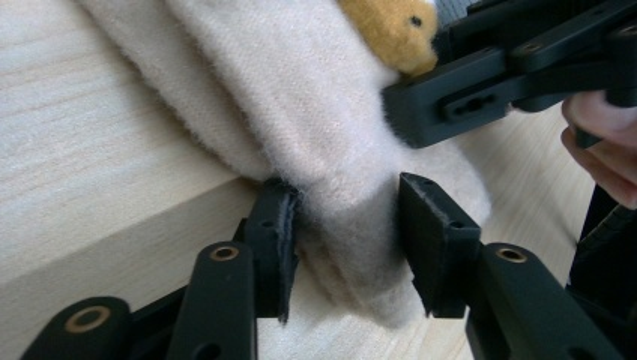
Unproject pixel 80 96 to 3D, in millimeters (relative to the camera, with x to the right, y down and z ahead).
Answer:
(-63, -22, 86)

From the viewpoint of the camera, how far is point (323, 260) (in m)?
0.109

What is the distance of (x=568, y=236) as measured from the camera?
0.246 meters

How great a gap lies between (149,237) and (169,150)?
2.6 cm

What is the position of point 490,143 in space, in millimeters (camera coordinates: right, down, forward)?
(112, -24, 212)

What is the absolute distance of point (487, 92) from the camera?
100mm

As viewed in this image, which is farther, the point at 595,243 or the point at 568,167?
the point at 568,167

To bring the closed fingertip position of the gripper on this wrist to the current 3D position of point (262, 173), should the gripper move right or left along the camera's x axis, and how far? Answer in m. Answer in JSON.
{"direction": "left", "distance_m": 0.027}

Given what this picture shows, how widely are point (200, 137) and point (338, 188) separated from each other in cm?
4.5

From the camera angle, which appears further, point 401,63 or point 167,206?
point 401,63

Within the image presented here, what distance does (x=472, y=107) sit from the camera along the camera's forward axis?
0.343ft

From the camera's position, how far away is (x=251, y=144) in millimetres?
99

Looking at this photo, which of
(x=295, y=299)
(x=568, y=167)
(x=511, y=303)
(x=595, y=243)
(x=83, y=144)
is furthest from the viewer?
(x=568, y=167)

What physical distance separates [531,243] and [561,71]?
15.4 cm

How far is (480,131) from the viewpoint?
0.208 meters

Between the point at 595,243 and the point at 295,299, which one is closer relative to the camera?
the point at 295,299

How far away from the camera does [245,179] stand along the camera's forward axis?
107 millimetres

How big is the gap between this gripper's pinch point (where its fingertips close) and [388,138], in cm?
2.8

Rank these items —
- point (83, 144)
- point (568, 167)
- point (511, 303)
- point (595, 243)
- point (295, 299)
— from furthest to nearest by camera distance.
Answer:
point (568, 167)
point (595, 243)
point (295, 299)
point (83, 144)
point (511, 303)

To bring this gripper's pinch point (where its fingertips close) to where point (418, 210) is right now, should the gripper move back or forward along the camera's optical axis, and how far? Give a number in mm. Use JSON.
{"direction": "back", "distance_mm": 28}

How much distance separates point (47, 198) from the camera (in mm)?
76

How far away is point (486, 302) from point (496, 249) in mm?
11

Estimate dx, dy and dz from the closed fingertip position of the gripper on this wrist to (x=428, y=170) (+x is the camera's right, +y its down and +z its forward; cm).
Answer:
(3.5, -1.1, 1.8)

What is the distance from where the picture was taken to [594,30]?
0.088 meters

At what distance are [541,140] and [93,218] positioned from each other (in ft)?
1.007

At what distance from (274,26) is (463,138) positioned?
0.141m

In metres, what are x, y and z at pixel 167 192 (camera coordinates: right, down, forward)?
(-0.043, 0.004, 0.092)
